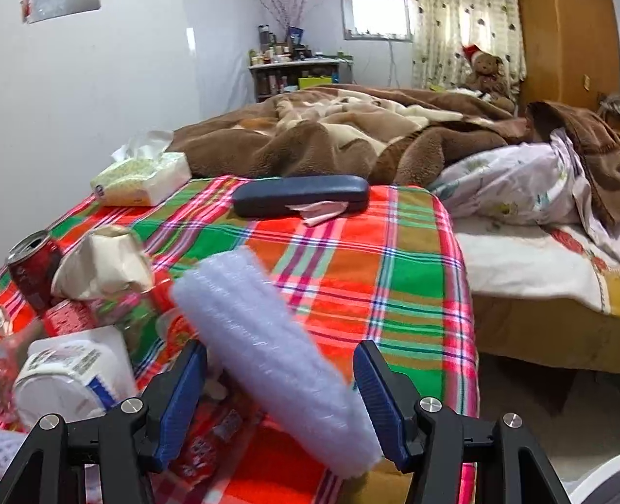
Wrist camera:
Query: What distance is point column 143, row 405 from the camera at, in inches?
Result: 2.6 inches
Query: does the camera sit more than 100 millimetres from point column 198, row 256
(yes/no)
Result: yes
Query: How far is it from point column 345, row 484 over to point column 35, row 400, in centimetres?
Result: 14.3 centimetres
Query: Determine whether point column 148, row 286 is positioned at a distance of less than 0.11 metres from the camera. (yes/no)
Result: no
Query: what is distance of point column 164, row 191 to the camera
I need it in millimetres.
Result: 373 millimetres
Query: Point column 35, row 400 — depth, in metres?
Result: 0.068 metres
